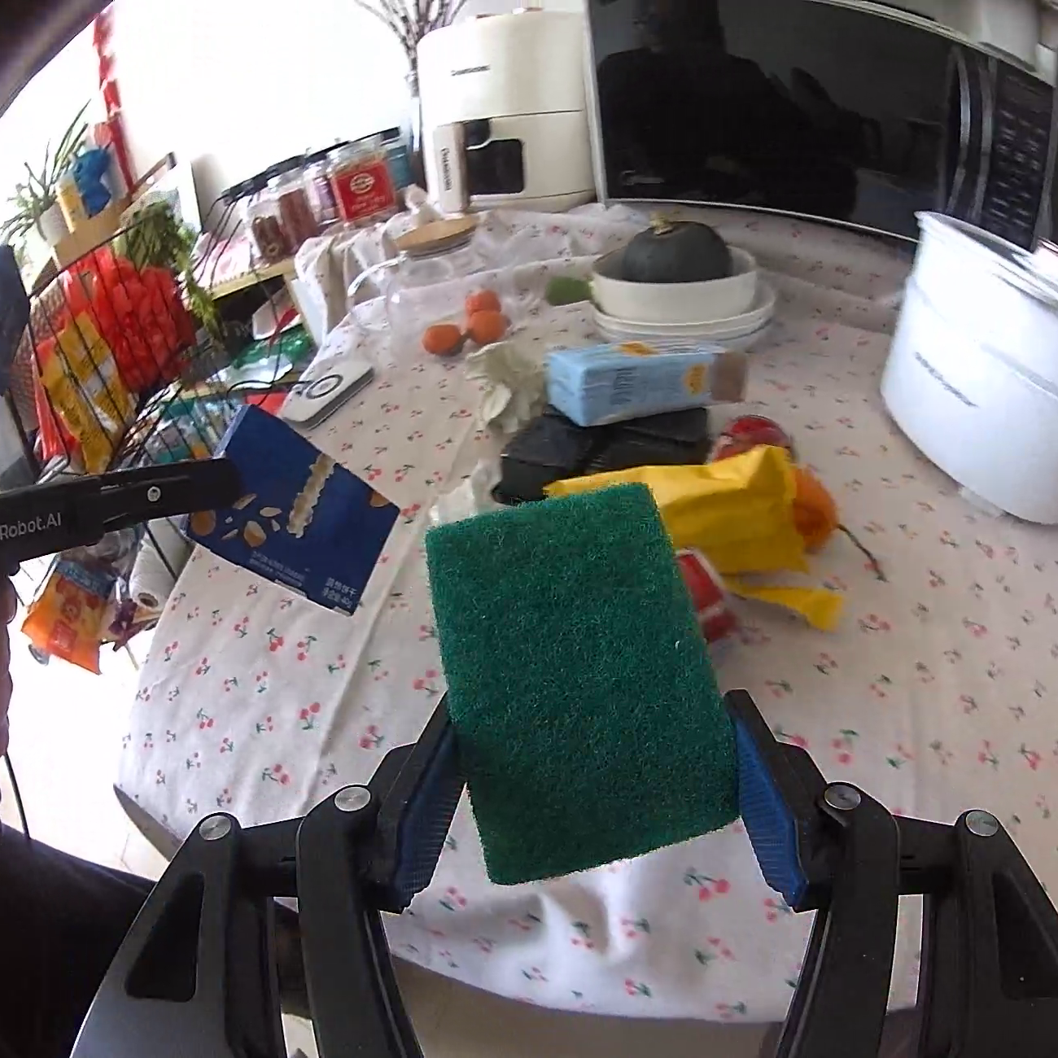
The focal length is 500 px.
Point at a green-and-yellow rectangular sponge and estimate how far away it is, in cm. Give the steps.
Position in the image: (579, 683)
Endpoints: (448, 713), (708, 650)
Size in the image = sqrt((708 - 448)^2 + (713 - 650)^2) = 268 px
True size: about 5.8 cm
Distance from the camera = focal length * true size / size in the image = 500 * 5.8 / 268 = 10.8 cm
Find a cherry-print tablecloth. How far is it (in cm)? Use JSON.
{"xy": [962, 650], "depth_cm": 22.8}
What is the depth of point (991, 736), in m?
0.20
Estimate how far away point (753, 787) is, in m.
0.09
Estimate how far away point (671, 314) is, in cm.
36.4
